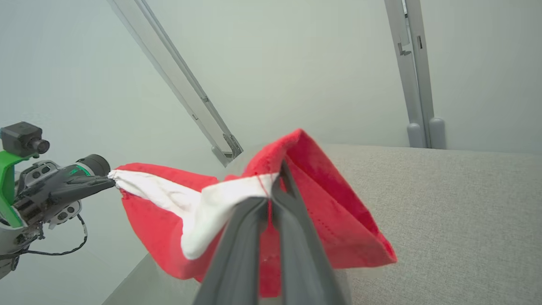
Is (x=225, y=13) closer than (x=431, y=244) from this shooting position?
No

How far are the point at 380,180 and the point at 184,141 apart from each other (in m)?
0.98

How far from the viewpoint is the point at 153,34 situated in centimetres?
96.8

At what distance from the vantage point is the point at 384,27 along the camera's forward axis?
59.1cm

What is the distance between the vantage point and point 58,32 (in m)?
0.77

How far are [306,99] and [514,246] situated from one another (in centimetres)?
70.1

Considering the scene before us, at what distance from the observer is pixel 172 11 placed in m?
0.92

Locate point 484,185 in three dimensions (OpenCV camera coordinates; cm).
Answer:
(32.0, 4.9, 35.1)

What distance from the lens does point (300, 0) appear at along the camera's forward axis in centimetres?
65.0

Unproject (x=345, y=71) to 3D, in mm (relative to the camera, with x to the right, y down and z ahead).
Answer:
(232, -255, 728)

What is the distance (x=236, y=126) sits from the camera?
127.9cm

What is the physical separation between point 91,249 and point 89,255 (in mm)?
24

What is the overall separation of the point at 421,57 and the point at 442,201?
41.3cm

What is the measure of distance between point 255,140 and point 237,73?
0.39 metres

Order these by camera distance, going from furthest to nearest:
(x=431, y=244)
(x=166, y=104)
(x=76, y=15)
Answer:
1. (x=166, y=104)
2. (x=76, y=15)
3. (x=431, y=244)

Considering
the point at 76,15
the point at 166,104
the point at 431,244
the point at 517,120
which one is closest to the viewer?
the point at 431,244

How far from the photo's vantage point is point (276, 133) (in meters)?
1.11

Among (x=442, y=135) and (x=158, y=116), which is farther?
(x=158, y=116)

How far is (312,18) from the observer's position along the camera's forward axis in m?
0.67

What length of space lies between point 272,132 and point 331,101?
38.0cm

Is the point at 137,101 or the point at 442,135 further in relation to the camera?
the point at 137,101

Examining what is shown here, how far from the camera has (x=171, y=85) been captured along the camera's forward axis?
111.1 centimetres

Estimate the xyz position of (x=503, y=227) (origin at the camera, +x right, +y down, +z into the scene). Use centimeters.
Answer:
(29.7, 9.6, 29.7)
